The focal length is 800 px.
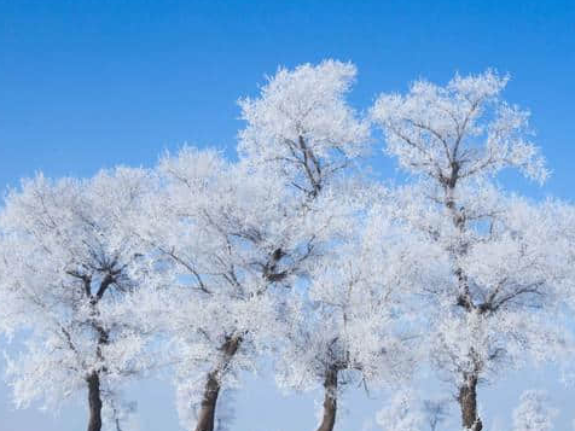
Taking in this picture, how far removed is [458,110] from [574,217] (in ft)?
19.6

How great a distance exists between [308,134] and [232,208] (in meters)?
4.27

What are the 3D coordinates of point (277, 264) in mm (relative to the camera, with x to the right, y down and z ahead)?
(-376, 1812, 29243)

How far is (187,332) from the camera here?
1092 inches

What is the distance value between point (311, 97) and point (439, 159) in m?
5.57

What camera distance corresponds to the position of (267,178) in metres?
29.5

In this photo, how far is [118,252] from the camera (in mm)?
32609

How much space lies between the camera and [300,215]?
29052 mm

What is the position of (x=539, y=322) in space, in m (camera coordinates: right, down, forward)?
(8.84, 3.77, 27.99)

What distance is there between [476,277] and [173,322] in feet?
35.4

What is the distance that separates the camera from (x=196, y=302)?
2767 cm

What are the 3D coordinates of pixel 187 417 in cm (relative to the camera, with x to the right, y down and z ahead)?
(-721, 1459, 5805)

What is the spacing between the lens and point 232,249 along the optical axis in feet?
93.3

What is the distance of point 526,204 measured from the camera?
95.5ft

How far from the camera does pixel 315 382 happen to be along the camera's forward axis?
91.6ft

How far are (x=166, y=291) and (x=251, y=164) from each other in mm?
5822

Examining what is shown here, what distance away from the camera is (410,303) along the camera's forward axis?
28.4m

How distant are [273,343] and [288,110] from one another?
8695 millimetres
